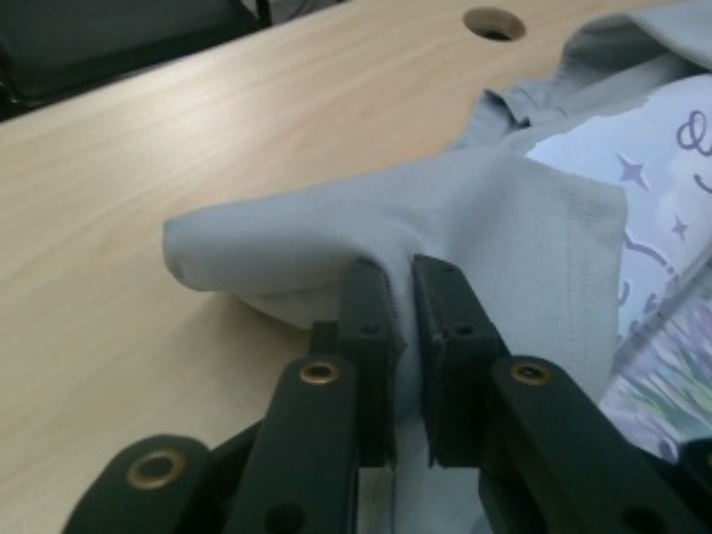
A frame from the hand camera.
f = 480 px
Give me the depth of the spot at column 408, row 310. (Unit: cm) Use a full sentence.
The spot at column 408, row 310 lies at roughly 9.4 cm from the camera.
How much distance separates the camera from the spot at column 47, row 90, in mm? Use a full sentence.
The spot at column 47, row 90 has a depth from the camera of 652 mm.
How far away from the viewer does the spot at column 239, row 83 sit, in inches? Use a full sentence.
The estimated depth of the spot at column 239, row 83 from the camera is 11.9 in.
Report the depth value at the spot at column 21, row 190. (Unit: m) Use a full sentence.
Measured from the camera, the spot at column 21, row 190 is 0.240 m away.
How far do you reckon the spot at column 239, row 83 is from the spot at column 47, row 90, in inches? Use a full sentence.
In the real scene, the spot at column 239, row 83 and the spot at column 47, row 90 are separated by 20.0 in, point to point.
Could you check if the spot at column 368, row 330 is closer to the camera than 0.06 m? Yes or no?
no
